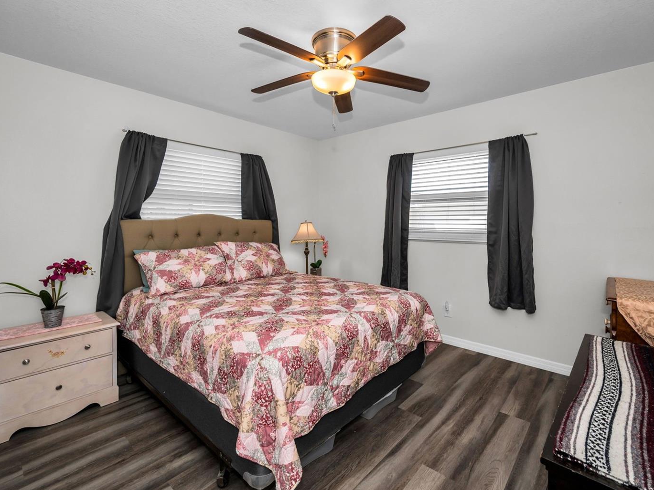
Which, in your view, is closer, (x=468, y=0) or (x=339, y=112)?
(x=468, y=0)

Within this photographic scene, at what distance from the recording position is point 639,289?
210cm

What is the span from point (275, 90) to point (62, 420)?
9.86ft

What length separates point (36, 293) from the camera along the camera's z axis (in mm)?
2512

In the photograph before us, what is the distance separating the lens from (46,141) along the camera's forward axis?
253 cm

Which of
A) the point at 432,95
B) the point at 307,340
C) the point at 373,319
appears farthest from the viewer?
the point at 432,95

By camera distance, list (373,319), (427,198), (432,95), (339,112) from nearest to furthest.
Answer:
(373,319) < (339,112) < (432,95) < (427,198)

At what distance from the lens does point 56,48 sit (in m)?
2.28

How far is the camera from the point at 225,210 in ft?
12.2

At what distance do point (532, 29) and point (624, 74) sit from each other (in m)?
1.14

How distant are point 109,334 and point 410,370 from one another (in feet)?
7.40

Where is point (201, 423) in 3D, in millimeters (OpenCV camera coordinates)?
(-685, 978, 1803)

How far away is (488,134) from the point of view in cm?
316

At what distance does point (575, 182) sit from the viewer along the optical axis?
8.89ft

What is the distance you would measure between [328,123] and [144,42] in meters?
2.12

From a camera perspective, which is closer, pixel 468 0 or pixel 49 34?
pixel 468 0

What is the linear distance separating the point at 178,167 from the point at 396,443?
3.08 metres

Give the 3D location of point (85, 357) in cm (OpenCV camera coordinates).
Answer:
(-168, 78, 231)

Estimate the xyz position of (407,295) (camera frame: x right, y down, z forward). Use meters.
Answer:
(0.63, 0.39, 2.52)

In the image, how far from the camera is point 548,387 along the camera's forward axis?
2.58 metres

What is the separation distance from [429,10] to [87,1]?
1896mm

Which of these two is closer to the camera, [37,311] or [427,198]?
[37,311]

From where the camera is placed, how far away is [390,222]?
3.80 meters
